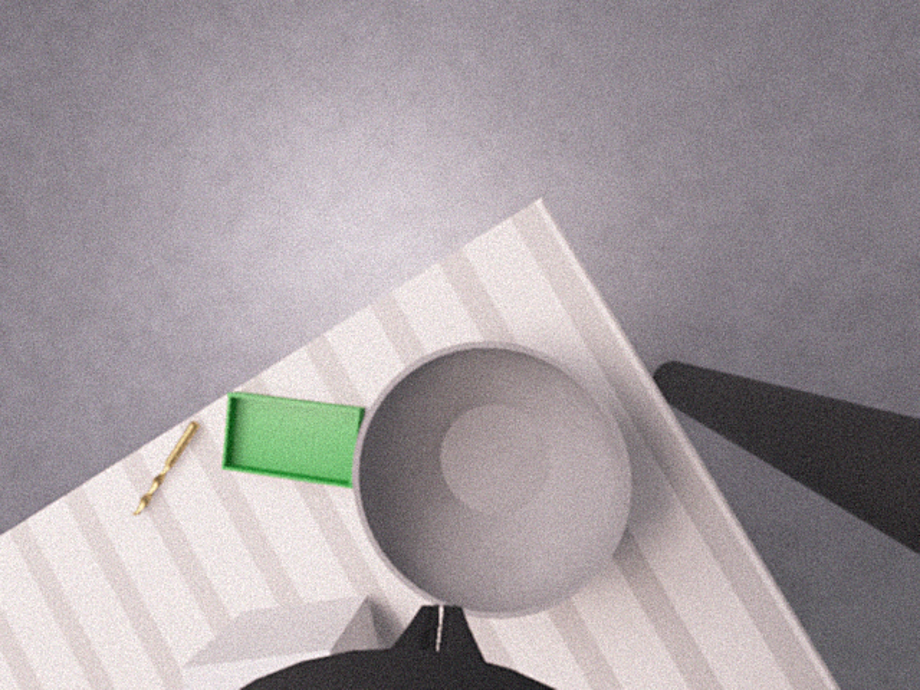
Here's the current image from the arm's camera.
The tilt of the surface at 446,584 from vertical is 25°.
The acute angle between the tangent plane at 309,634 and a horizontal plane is 90°.
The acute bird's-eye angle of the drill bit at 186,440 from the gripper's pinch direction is 55°.
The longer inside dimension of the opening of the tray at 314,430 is 0.071 m.
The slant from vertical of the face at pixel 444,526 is 46°.
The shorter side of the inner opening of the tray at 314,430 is 0.039 m.
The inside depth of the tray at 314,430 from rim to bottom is 0.008 m.
